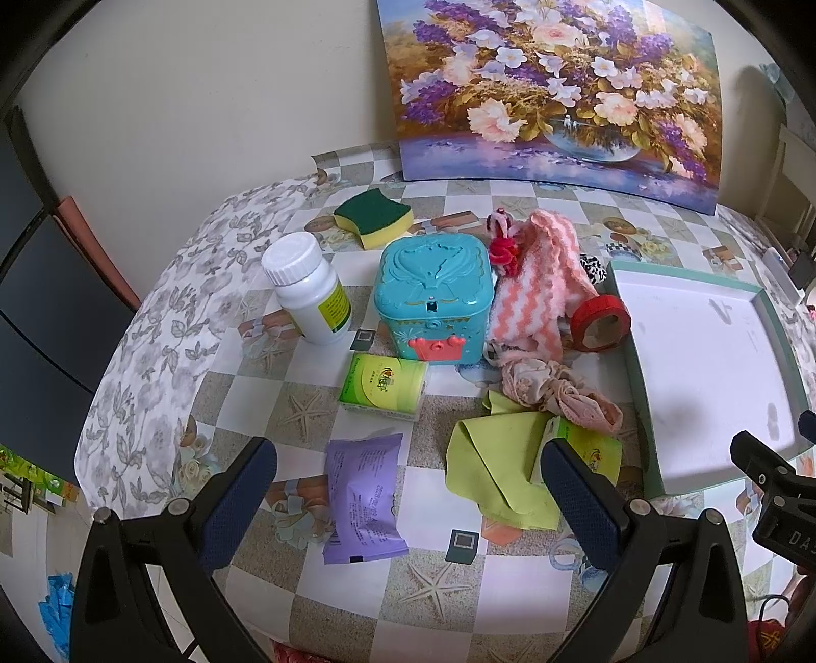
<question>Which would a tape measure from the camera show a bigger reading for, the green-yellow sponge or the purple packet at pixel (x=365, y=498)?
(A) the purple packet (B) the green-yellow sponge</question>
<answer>B</answer>
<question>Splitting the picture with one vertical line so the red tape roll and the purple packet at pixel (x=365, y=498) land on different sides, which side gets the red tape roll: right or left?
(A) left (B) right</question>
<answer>B</answer>
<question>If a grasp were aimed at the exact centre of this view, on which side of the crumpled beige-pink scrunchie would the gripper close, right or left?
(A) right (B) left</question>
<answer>B</answer>
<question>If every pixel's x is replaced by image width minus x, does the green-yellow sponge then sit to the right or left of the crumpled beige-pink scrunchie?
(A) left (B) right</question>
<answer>B</answer>
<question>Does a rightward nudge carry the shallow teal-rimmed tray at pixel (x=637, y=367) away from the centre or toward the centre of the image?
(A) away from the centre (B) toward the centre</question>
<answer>A</answer>
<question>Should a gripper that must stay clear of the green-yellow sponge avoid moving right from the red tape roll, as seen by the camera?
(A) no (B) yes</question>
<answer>A</answer>
